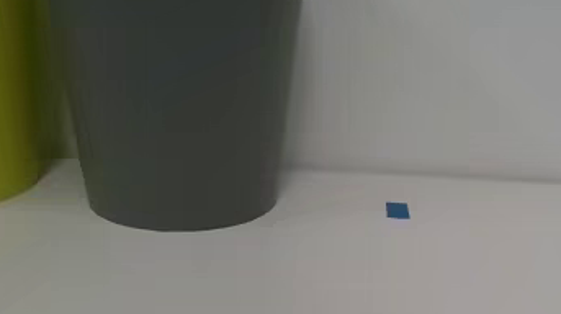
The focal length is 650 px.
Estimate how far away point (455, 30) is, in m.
0.597
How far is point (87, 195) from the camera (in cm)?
54.5
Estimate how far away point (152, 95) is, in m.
0.435
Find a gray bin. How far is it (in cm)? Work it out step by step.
Position in the image: (175, 46)
Edge pixels: (56, 46), (290, 75)
Apparent span = √((290 − 56)² + (75 − 46)²) = 236 px
Actual span ≈ 16.7 cm
Distance from the camera = focal length × actual span ÷ apparent span = 650 × 16.7 ÷ 236 = 46.0 cm
